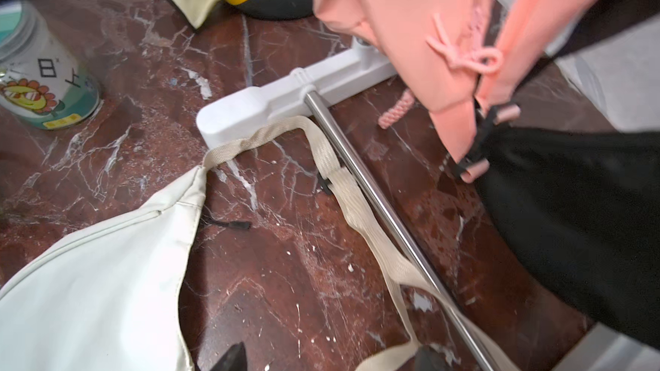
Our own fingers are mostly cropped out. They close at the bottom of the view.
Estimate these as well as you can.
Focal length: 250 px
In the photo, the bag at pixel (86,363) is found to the left of the gripper.
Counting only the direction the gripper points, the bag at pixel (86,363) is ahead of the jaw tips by 65 millimetres.
